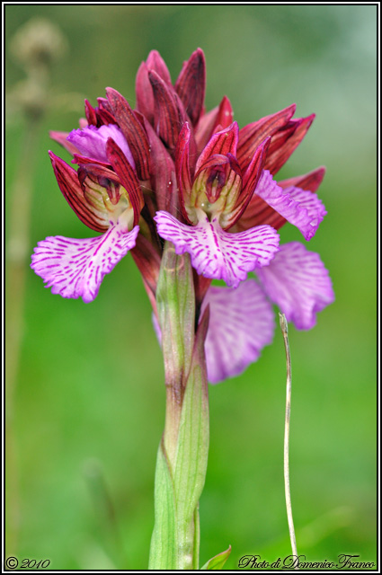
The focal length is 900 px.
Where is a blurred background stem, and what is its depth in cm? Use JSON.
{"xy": [34, 108], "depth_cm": 18.3}
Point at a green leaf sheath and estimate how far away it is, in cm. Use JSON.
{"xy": [182, 422], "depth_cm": 12.5}
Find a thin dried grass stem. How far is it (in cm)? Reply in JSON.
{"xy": [288, 436], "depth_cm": 12.3}
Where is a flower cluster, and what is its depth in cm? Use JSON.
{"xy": [191, 207], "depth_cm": 12.9}
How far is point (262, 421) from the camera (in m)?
0.238
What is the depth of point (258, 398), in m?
0.247
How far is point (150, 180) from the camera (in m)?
0.130
